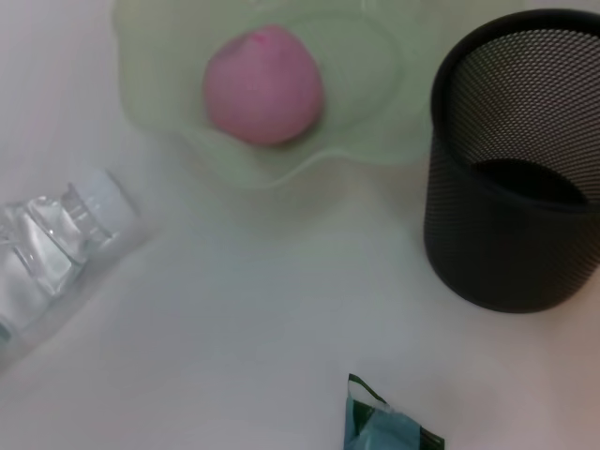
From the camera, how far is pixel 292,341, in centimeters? 26.9 centimeters
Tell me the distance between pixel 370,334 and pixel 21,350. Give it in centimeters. 17.5 centimeters
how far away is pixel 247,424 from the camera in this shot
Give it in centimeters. 25.4 centimeters
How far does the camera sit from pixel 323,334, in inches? 10.6 inches
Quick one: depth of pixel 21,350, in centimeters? 28.8 centimeters
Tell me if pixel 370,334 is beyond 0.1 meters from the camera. yep
